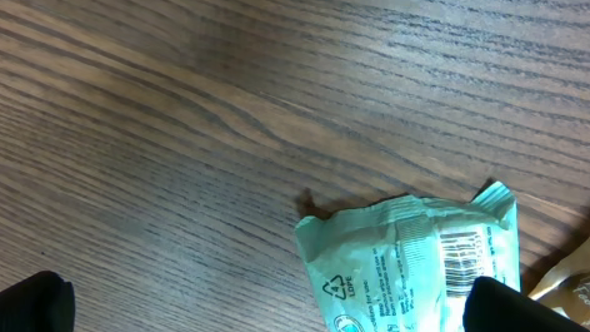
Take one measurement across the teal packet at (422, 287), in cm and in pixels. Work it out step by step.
Physical size ≈ 7.3 cm
Opposite edges: (317, 303), (518, 274)
Size in pixels = sqrt((518 - 317)^2 + (303 - 274)^2) = 203 px
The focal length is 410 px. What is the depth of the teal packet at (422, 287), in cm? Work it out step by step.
Distance = focal length * physical size / size in pixels = 410 * 7.3 / 203 = 14.7 cm
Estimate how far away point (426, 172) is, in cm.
15.7
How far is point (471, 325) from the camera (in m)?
0.093
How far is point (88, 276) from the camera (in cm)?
19.0
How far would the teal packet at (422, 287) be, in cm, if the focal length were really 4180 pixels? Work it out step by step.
Distance = focal length * physical size / size in pixels = 4180 * 7.3 / 203 = 150.3 cm
